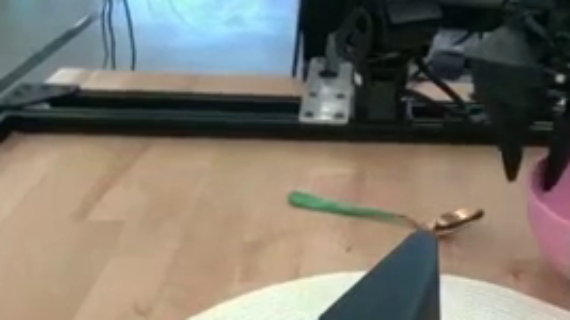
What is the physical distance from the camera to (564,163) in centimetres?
48.5

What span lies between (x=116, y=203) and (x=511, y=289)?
33.0cm

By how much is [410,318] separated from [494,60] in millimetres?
401

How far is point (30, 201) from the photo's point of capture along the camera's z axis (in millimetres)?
625

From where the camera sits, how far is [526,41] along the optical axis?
44.7 cm

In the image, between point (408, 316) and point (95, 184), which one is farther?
point (95, 184)

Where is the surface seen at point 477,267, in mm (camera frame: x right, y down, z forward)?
(145, 82, 511)

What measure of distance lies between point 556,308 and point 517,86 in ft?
0.517

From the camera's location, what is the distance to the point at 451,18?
1.015m

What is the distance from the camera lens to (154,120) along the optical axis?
28.90 inches

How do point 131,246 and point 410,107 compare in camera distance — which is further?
point 410,107

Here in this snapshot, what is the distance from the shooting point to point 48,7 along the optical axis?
14.427 feet

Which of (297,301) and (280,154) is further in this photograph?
(280,154)

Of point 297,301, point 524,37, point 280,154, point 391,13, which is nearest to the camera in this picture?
point 524,37

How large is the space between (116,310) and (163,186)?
165mm

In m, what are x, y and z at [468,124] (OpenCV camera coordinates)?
(0.189, -0.036, 0.695)

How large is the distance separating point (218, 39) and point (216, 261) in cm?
303.0

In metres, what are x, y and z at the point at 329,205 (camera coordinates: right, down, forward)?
(0.040, 0.039, 0.598)

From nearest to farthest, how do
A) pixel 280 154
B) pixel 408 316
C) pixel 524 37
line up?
pixel 408 316 < pixel 524 37 < pixel 280 154

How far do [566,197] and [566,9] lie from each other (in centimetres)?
16.4

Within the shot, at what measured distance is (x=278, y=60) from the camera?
3.190 meters

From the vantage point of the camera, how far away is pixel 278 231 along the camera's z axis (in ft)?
1.864

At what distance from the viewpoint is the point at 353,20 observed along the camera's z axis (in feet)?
2.235
